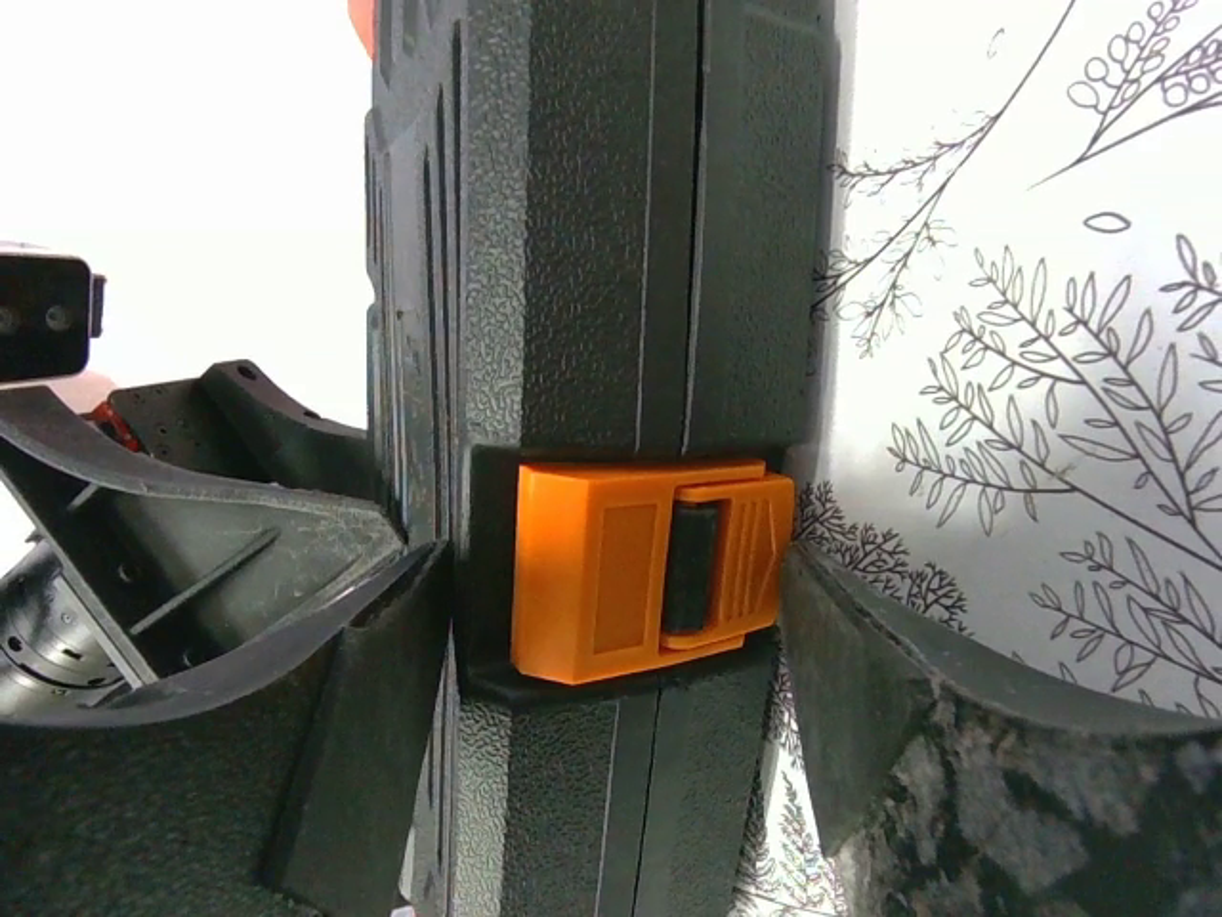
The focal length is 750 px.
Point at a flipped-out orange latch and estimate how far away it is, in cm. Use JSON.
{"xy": [592, 520], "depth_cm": 11.8}
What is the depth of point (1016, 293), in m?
0.11
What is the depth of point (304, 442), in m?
0.28
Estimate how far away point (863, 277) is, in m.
0.13
